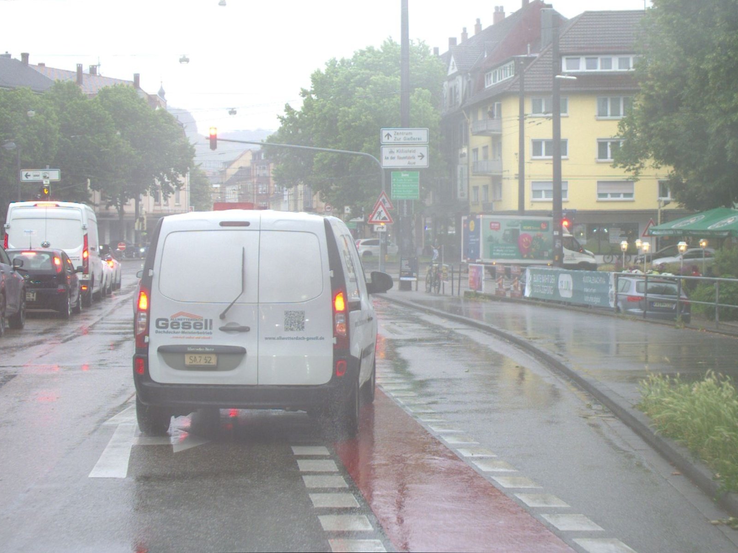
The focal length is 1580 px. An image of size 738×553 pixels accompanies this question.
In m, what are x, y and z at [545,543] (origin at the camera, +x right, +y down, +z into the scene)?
(0.91, 1.37, 8.19)

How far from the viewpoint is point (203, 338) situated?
11.6 meters

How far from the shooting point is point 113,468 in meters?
10.6

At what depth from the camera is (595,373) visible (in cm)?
1836

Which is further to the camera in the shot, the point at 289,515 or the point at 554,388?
the point at 554,388

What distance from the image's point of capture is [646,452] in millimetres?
12005

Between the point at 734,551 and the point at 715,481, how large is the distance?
204 centimetres

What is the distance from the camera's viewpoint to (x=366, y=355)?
11.8 metres

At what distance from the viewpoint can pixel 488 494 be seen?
9.93 meters

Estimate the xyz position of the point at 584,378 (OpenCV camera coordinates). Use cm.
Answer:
(249, 117, 1836)

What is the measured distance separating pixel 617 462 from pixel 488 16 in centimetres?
4713

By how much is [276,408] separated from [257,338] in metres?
0.53

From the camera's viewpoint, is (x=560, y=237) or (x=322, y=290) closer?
(x=322, y=290)

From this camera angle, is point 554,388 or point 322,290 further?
point 554,388

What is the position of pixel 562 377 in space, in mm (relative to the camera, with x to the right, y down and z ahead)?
(2259, 1176, 18495)

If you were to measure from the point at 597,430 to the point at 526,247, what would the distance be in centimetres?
6184

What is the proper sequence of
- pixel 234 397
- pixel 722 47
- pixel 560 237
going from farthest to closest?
1. pixel 560 237
2. pixel 722 47
3. pixel 234 397

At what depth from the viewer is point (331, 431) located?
11.7m

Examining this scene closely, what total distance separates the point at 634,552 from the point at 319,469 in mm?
3658

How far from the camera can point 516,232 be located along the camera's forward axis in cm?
7477

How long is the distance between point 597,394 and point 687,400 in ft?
15.3

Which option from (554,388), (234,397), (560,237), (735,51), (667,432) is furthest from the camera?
(560,237)

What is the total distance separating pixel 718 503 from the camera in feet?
31.6
